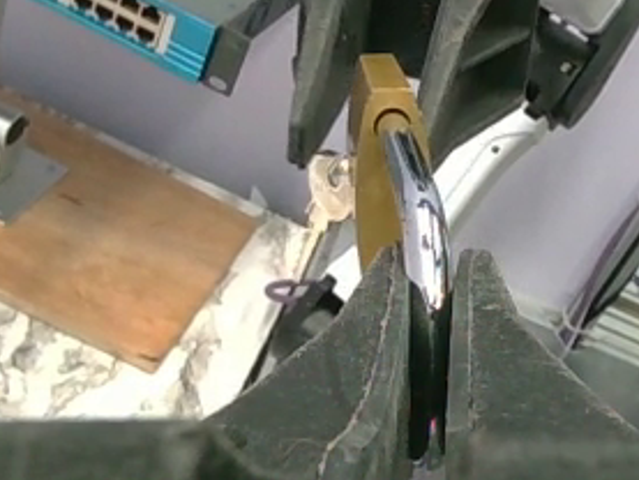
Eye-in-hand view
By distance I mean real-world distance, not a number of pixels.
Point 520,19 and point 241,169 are 743 mm apart.
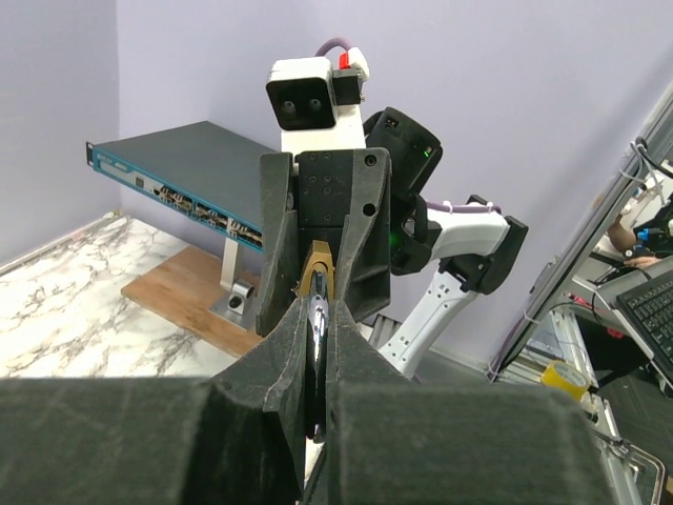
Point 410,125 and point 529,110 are 497 mm apart.
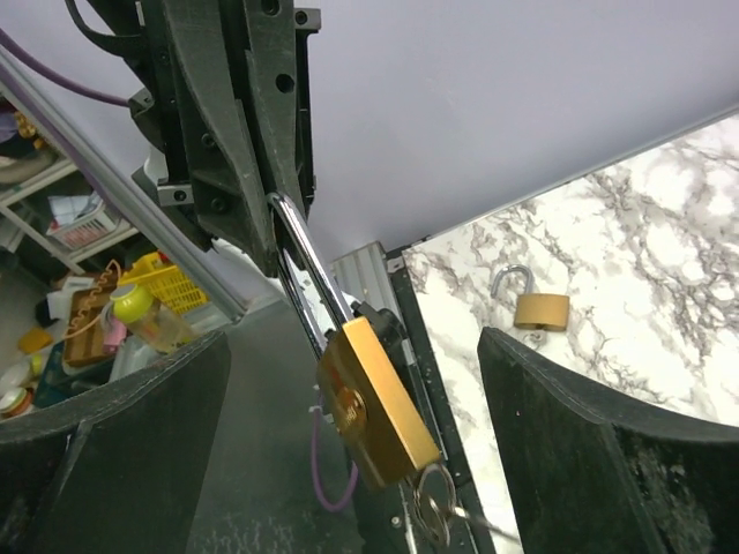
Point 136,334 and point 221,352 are 721 mm apart.
